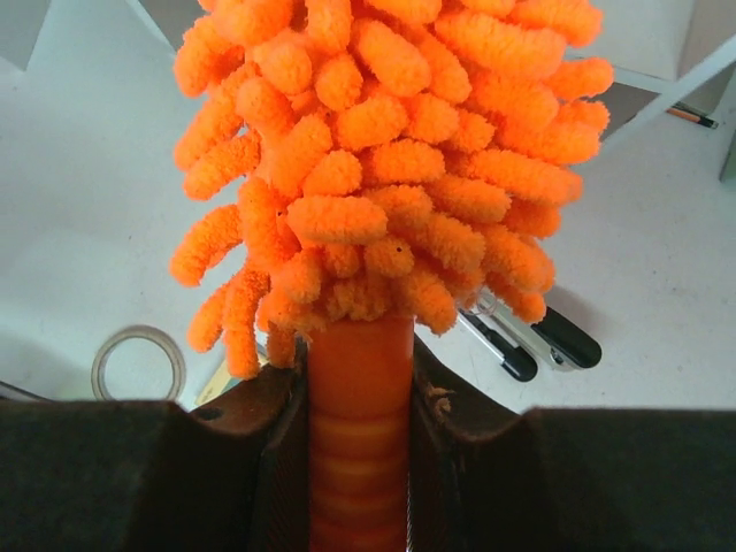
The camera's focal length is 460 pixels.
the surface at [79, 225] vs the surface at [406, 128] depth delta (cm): 40
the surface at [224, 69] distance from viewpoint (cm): 9
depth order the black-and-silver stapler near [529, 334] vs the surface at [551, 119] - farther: black-and-silver stapler near [529, 334]
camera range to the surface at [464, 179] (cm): 8
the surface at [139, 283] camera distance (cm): 47
